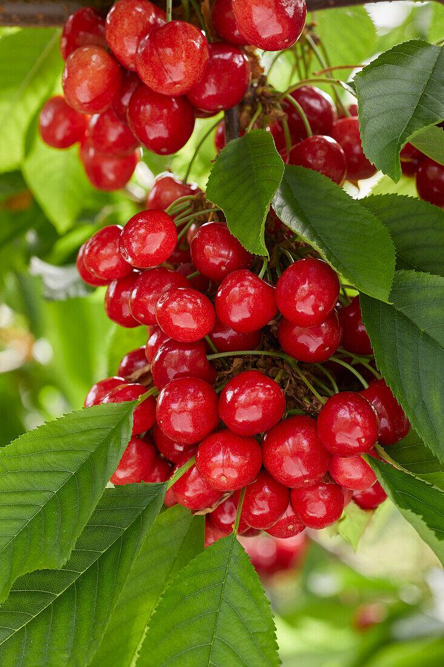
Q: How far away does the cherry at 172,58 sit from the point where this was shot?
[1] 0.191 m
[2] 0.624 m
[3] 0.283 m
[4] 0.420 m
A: 3
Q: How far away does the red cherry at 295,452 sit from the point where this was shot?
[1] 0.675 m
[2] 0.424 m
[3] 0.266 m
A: 3
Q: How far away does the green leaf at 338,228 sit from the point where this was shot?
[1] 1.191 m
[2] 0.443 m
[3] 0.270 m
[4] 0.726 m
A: 3
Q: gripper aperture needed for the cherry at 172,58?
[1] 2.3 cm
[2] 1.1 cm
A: 1
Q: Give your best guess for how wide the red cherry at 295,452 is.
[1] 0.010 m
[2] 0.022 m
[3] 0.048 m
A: 2
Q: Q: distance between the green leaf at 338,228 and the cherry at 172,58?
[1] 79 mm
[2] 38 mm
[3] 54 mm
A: 1
